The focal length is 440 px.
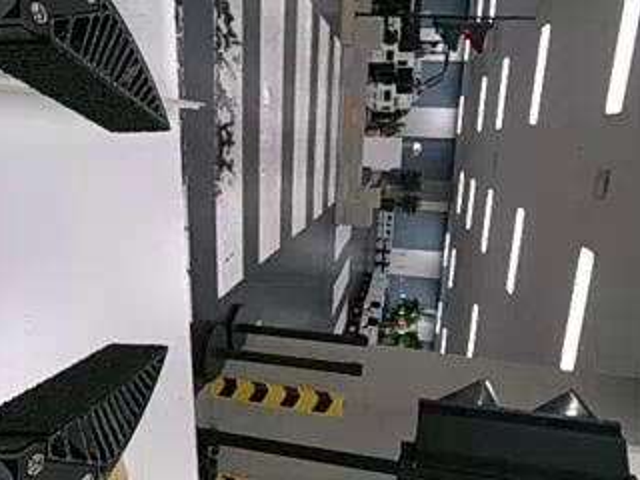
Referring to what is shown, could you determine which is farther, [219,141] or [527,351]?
[527,351]

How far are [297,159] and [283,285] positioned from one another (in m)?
1.194

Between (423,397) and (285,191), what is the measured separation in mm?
2058

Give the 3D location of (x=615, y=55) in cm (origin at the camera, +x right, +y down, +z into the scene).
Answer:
(248.6, -156.4, 361.2)

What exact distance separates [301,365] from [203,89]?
155.1 cm

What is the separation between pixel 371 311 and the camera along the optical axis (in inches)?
394.09

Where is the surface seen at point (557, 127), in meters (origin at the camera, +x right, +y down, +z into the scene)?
(2.700, -1.292, 4.906)

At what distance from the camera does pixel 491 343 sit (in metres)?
7.129

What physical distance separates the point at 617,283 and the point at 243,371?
284.0 centimetres

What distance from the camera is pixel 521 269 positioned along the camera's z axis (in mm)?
5847

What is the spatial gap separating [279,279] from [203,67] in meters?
2.087

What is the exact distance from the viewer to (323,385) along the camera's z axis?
8.584 feet

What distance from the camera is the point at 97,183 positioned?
1.425 ft

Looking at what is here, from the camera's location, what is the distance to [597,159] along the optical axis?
3.789m

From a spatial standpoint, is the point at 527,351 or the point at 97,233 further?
the point at 527,351

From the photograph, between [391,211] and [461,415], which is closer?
[461,415]

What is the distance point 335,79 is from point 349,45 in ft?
2.599

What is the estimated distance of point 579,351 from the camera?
12.508 feet

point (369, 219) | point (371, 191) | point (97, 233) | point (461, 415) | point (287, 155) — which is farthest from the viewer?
point (371, 191)

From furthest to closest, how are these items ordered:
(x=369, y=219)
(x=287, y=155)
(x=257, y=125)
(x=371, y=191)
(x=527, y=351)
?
(x=371, y=191)
(x=369, y=219)
(x=527, y=351)
(x=287, y=155)
(x=257, y=125)

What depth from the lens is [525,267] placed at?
225.01 inches

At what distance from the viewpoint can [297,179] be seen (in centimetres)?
417.3

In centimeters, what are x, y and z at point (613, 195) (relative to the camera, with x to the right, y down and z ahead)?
(235.8, -36.4, 346.1)
